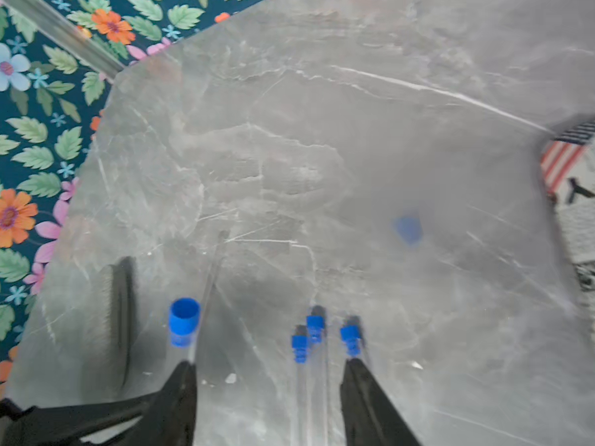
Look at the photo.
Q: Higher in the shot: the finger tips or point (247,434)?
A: In the shot, the finger tips appear higher than point (247,434).
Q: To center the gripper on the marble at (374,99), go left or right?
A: The marble at (374,99)? right.
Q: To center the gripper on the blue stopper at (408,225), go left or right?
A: The blue stopper at (408,225)? right.
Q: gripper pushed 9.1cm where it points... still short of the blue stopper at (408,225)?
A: yes
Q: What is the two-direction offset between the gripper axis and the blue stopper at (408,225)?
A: Go 12.8cm to the right and 6.9cm down.
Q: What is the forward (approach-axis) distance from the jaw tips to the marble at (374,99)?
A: 29.8cm more.
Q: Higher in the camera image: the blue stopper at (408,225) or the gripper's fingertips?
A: In the camera image, the blue stopper at (408,225) appears higher than the gripper's fingertips.
